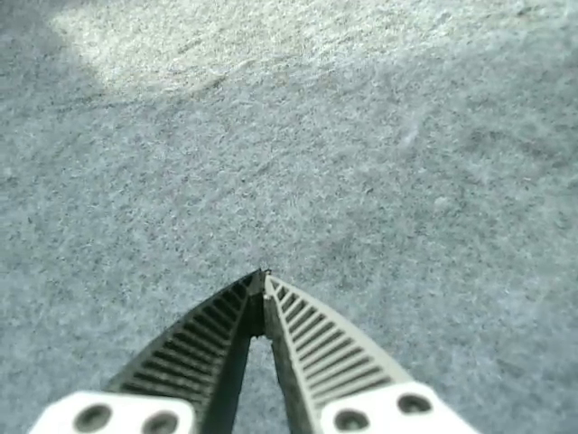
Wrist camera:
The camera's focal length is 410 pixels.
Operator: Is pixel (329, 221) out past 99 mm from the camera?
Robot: yes
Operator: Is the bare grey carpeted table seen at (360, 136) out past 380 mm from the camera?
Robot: no
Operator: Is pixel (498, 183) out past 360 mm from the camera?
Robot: no
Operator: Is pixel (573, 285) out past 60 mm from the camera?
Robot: yes
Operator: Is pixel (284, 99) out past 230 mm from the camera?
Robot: no
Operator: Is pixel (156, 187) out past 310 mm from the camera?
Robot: no
